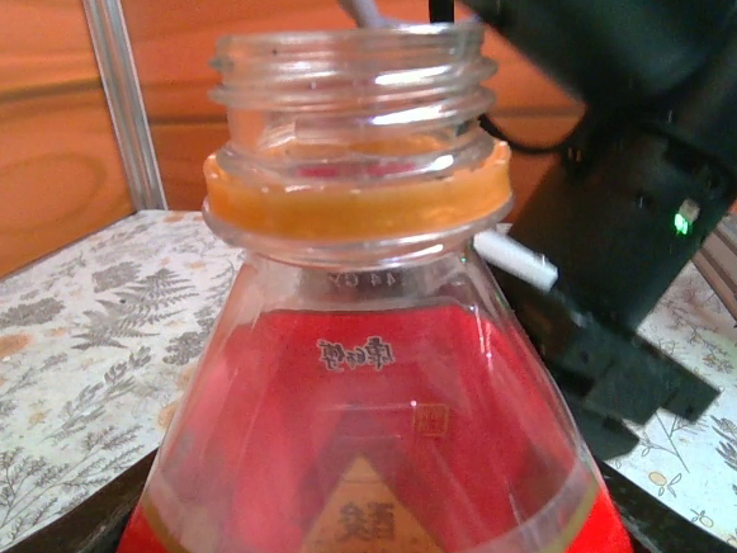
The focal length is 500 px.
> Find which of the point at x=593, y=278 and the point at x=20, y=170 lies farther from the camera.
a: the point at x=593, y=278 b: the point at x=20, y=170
b
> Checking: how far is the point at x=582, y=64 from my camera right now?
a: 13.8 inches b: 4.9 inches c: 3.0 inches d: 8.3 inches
b
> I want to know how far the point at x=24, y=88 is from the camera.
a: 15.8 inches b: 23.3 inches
b
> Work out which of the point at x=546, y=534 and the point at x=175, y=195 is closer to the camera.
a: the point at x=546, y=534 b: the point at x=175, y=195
a
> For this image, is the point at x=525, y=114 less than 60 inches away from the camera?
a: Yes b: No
a
